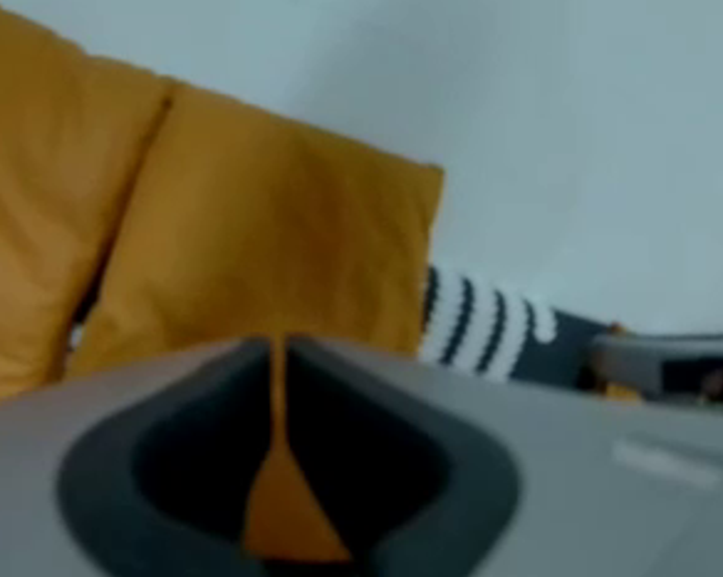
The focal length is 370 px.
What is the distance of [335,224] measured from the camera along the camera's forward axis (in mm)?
410

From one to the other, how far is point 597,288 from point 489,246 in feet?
0.88

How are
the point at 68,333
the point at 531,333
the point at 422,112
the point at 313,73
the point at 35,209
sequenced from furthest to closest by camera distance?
1. the point at 531,333
2. the point at 422,112
3. the point at 313,73
4. the point at 68,333
5. the point at 35,209

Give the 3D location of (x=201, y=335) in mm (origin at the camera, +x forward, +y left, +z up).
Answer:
(345, 147, -51)

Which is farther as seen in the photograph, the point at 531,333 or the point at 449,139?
the point at 531,333

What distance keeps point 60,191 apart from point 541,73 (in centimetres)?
65.3

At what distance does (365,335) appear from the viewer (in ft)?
1.39

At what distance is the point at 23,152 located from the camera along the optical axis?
0.28 meters

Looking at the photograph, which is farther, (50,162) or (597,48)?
(597,48)

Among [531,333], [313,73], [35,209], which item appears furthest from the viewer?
[531,333]

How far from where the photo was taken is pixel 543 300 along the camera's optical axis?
682mm

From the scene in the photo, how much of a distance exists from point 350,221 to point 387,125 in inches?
6.56

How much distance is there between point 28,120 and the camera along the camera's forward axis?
282 mm

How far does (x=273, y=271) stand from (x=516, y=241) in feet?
1.37

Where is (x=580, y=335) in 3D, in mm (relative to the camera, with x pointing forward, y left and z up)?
(688, -393, -101)

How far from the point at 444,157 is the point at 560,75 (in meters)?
0.22

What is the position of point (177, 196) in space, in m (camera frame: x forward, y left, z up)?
(0.342, 0.187, 0.086)

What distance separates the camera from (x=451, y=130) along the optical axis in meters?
0.50

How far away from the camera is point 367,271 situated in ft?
1.39

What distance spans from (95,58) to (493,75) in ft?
1.82

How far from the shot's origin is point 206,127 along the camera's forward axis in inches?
14.71

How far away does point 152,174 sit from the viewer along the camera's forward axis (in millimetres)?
350

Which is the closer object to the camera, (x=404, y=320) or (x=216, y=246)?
(x=216, y=246)
